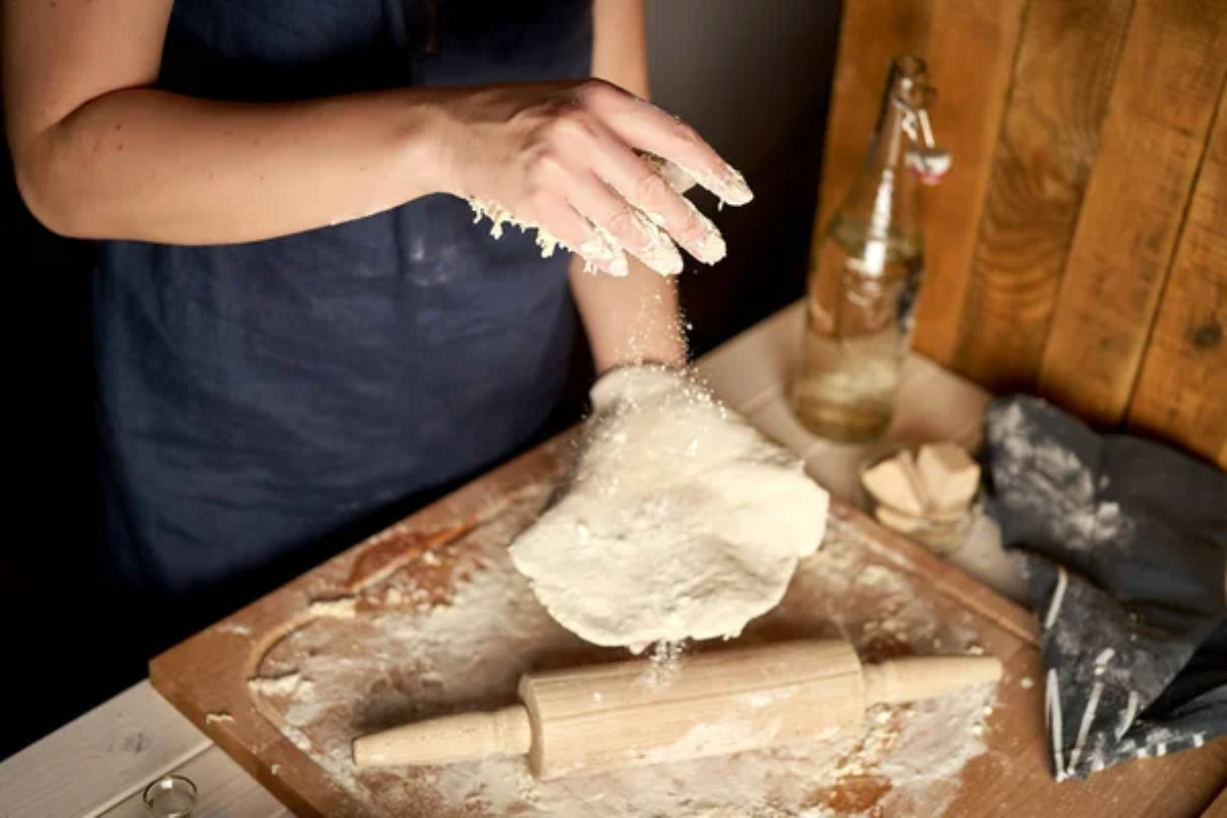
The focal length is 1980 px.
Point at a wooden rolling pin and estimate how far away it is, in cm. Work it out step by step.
Pixel: (677, 708)
Edge pixels: (352, 751), (996, 665)
Size in pixels = √((996 − 352)² + (751 − 665)²) = 650 px
Physical size ≈ 39.4 cm
Depth = focal length × physical size ÷ size in pixels = 1980 × 39.4 ÷ 650 = 120.0 cm
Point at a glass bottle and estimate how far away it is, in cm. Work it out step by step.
Pixel: (868, 273)
Edge pixels: (831, 436), (917, 60)
Size in pixels = √((917 − 831)² + (436 − 60)²) = 386 px
Physical size ≈ 28.7 cm
Depth = focal length × physical size ÷ size in pixels = 1980 × 28.7 ÷ 386 = 147.2 cm
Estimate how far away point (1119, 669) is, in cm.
127.3
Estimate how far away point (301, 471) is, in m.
1.41
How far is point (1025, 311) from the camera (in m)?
1.53
